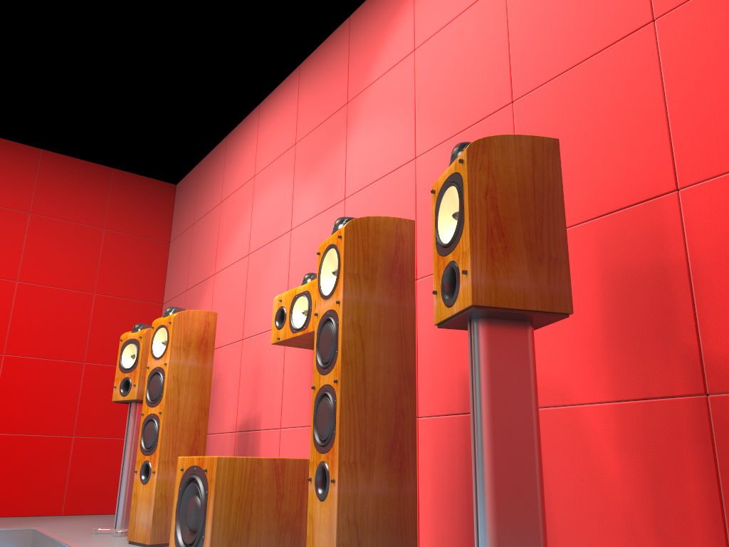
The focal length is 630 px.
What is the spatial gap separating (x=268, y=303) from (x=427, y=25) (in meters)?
1.58

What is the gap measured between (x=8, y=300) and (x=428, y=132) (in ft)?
10.7

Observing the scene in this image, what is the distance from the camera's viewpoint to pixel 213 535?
77.3 inches

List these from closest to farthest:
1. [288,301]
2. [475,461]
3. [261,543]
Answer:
[475,461] < [261,543] < [288,301]

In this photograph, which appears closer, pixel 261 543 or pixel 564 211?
pixel 564 211

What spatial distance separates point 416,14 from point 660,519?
2111 mm

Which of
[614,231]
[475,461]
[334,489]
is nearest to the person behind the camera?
[475,461]

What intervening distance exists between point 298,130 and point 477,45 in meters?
1.35

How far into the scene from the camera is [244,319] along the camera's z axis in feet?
11.6

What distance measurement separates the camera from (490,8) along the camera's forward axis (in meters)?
2.28

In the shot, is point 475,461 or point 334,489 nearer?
point 475,461

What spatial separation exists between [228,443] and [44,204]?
92.7 inches

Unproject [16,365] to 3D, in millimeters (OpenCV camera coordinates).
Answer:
(-2296, 603, 4159)

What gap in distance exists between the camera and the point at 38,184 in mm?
4500

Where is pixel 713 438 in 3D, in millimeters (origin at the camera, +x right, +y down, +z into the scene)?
(768, 363, 1389)

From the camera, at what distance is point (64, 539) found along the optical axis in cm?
283

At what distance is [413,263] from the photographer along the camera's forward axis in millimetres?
1843

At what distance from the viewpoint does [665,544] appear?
1428 millimetres

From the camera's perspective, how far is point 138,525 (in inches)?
107

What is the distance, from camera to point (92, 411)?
4.37 metres

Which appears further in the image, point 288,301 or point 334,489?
point 288,301

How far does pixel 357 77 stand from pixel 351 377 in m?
1.79

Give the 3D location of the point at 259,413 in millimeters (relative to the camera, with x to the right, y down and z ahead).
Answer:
(-529, 705, 3181)
